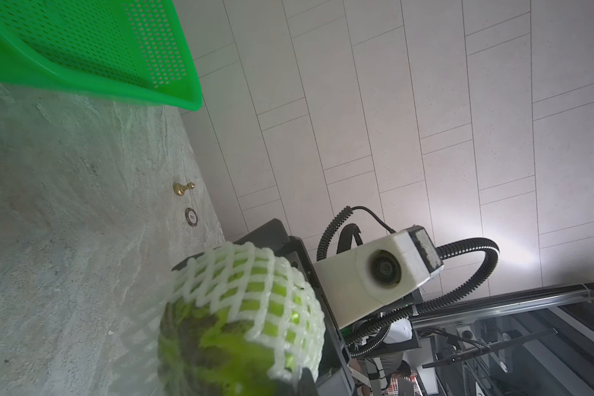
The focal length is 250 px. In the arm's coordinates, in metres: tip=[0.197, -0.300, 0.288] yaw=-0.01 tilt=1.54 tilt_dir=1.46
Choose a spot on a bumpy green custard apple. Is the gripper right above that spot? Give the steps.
Bumpy green custard apple: pixel (242, 323)
Where the gripper would land: left of the picture
Gap right in the picture ≈ -0.024 m, after correcting for the viewing angle (in raw pixels, the point is right of the landing spot)
Gap up in the picture ≈ 0.007 m
Picture right, in the arm's axes = (cos(yaw), sin(yaw)) = (cos(-0.01), sin(-0.01)) = (1.000, -0.010)
Picture up, in the arm's axes = (-sin(yaw), cos(yaw)) = (0.010, 1.000)
Move = gap right × picture right + gap up × picture up = -0.024 × (1.000, -0.010) + 0.007 × (0.010, 1.000) = (-0.024, 0.007) m
New position = tip + move = (0.197, -0.300) + (-0.024, 0.007) = (0.173, -0.293) m
Length of the move = √((-0.024)² + 0.007²) = 0.025 m
Lined up (within 0.02 m)? 0.025 ≥ 0.02, so no
